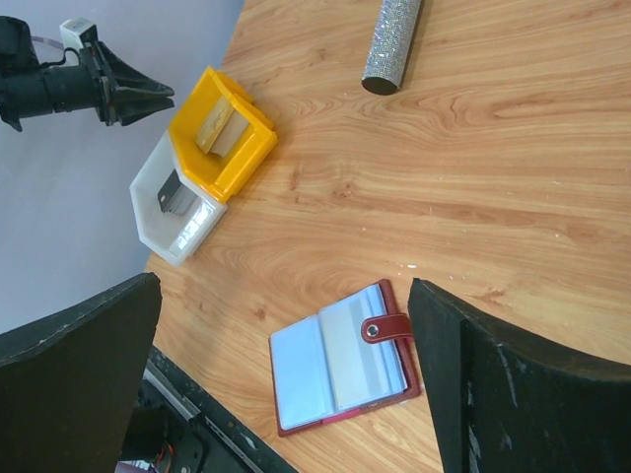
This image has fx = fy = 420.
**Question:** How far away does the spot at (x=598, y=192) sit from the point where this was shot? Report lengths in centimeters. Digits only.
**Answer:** 29.4

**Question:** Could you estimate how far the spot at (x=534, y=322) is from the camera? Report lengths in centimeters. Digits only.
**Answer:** 29.6

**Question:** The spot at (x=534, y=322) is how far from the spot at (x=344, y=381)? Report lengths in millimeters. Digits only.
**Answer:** 163

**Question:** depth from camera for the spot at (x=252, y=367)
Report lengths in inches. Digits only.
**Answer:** 18.6

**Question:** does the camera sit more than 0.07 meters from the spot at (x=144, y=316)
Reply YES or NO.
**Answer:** YES.

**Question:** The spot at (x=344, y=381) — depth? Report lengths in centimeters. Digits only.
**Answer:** 37.4

